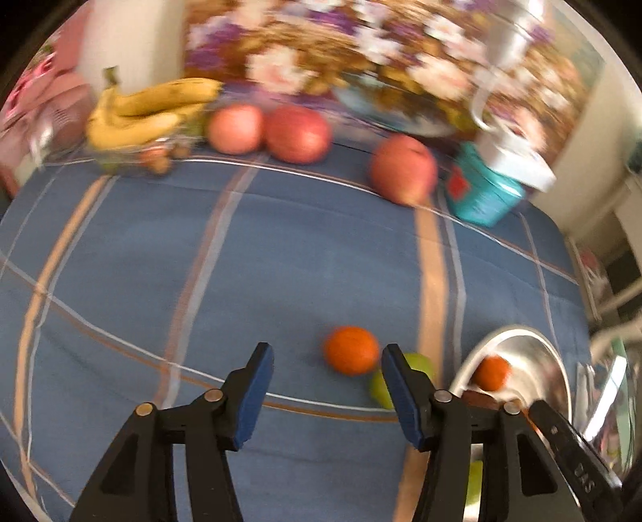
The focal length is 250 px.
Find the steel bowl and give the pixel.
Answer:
(534, 341)

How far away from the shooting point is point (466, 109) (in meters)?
0.221

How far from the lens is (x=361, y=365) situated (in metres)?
0.161

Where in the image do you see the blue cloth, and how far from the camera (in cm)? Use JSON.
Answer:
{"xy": [281, 257], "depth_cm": 20.8}

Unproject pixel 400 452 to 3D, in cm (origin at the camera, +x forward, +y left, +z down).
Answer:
(15.6, -6.1, 13.6)

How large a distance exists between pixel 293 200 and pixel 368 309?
0.428ft

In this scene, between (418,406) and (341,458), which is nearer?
(418,406)

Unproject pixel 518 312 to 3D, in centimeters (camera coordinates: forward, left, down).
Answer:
(22.6, -23.1, 3.7)

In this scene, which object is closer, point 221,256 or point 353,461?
point 353,461

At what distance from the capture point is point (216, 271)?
0.195 meters

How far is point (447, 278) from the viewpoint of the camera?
225 millimetres

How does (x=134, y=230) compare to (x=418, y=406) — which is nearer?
(x=418, y=406)

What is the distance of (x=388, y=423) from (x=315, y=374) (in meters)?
0.071

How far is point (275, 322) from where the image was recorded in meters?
0.186

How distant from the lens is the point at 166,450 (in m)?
0.054

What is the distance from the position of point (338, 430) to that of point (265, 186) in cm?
23.7

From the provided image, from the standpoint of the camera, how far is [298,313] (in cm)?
19.1

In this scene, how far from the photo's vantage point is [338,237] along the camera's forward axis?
225mm
